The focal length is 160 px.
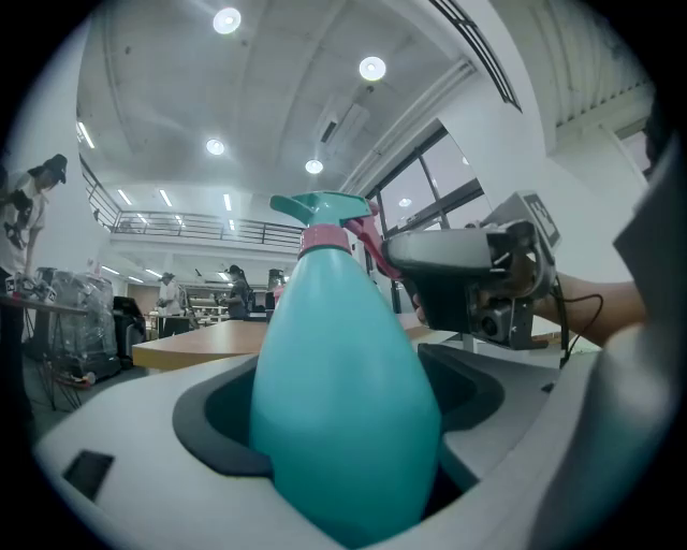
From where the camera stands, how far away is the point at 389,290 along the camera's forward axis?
3.491m

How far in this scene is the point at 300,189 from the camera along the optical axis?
460.5cm

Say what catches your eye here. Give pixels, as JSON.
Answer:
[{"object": "bottle", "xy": [345, 365]}]

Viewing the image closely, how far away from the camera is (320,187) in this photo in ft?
15.083
